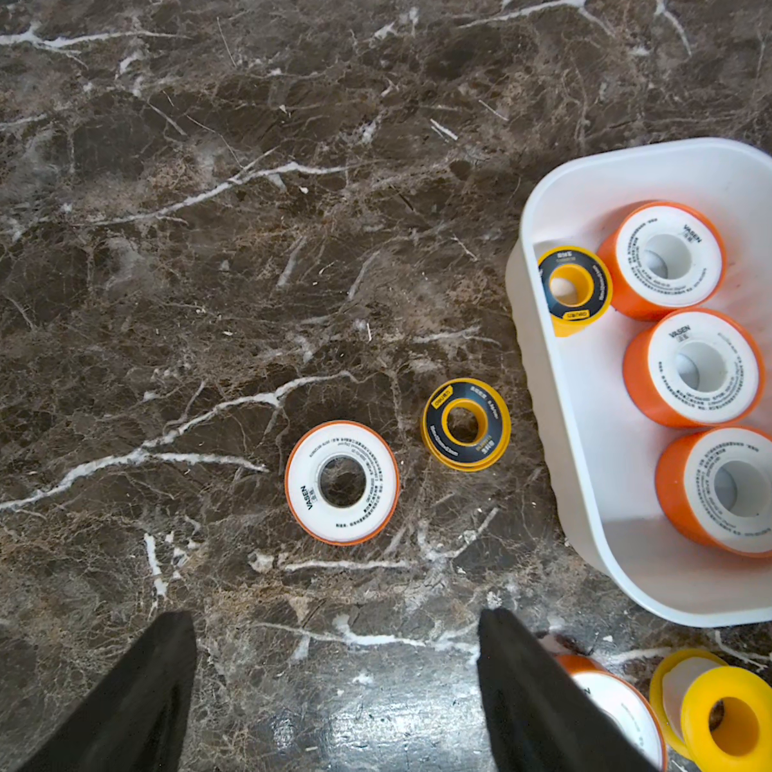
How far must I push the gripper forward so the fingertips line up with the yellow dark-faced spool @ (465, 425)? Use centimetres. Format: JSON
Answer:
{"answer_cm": 19.2}
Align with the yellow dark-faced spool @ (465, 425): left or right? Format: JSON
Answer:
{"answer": "right"}
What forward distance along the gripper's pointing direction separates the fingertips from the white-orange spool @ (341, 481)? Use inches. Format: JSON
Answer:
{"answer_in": 6.8}
